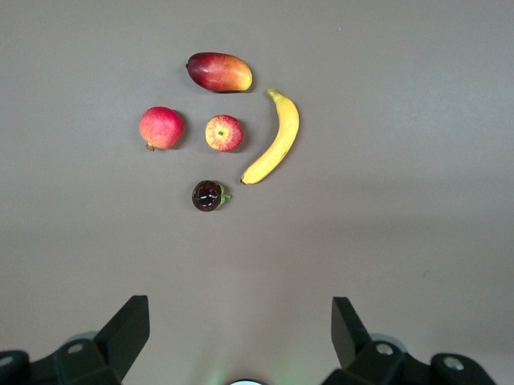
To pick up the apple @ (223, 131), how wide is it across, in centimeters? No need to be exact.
7 centimeters.
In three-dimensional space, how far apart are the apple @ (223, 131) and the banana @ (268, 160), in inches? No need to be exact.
4 inches.
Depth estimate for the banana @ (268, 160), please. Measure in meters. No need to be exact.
0.60 meters.
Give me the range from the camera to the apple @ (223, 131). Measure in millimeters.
566 millimeters.
